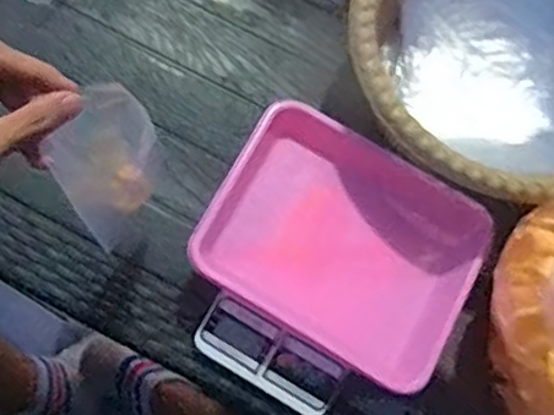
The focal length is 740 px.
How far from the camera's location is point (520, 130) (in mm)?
729

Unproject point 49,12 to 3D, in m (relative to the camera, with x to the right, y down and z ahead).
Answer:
(-0.233, -0.198, 0.721)

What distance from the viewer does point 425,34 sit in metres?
0.752

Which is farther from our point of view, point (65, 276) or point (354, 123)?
point (354, 123)

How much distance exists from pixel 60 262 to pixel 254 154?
0.207 m

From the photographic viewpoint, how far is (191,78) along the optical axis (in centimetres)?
74.3

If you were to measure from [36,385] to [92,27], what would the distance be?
437 millimetres

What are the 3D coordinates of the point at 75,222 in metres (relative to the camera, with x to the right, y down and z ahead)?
(-0.189, 0.013, 0.675)

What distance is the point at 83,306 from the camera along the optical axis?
68.8 centimetres

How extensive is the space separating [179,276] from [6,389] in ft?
1.072

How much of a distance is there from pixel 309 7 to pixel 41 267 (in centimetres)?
38.4

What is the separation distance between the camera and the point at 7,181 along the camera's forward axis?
67.5 centimetres

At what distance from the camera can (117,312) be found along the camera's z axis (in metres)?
0.687

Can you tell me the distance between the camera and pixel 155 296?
27.07 inches

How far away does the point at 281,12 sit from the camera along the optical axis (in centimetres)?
77.7

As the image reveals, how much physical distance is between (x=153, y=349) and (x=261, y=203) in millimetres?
167

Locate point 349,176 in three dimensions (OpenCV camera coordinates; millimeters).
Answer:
(62, -29, 688)

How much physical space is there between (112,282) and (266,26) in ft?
1.010

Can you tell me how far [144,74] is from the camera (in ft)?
2.391
